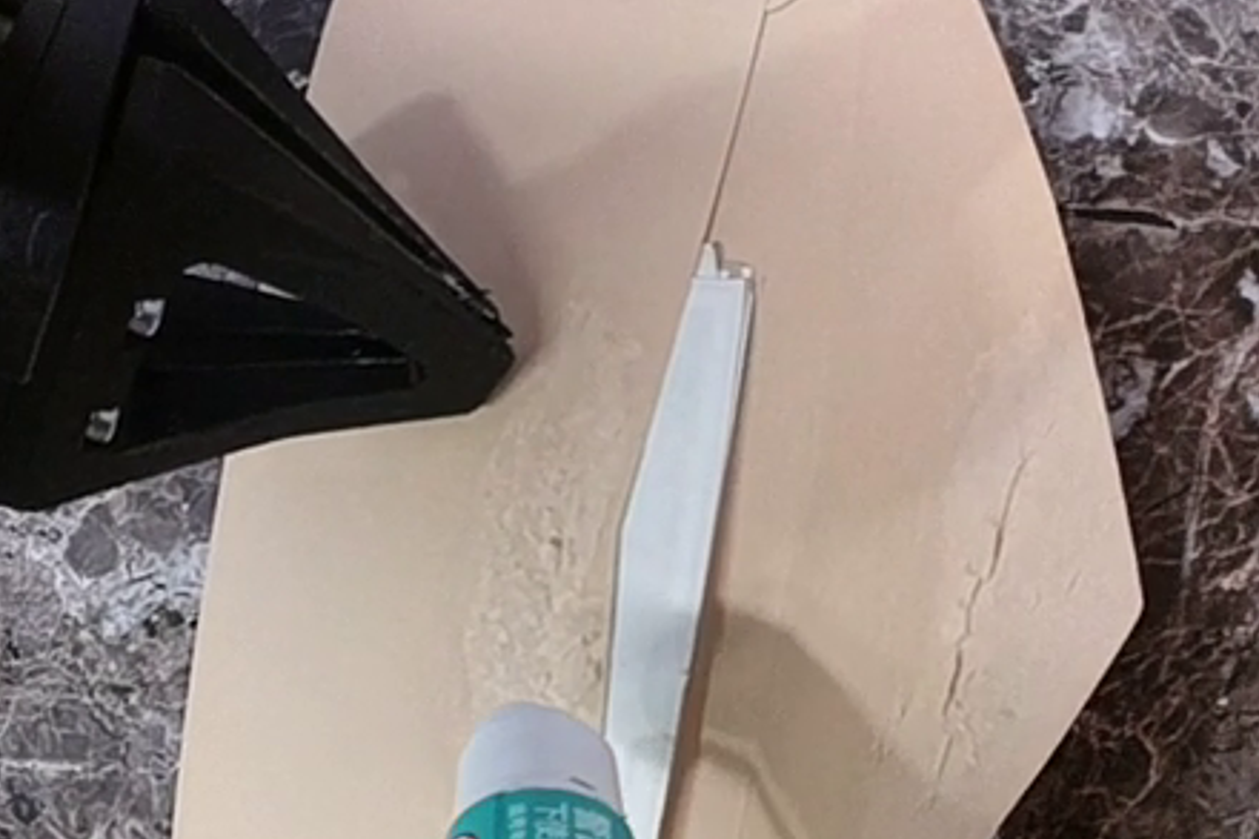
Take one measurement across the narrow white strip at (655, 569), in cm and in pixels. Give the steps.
Physical size ≈ 1.5 cm
Edges: (618, 563), (708, 579)
Size in the image = √((708 − 618)² + (579 − 563)²) = 91 px
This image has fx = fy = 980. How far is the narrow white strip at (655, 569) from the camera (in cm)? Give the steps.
Distance from the camera = focal length × physical size / size in the image = 980 × 1.5 / 91 = 16.2 cm
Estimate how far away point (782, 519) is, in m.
0.15
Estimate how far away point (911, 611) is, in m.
0.14
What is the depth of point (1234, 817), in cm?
12.0
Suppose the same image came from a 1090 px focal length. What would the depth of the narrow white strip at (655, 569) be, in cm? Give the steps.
Distance from the camera = focal length × physical size / size in the image = 1090 × 1.5 / 91 = 18.0 cm
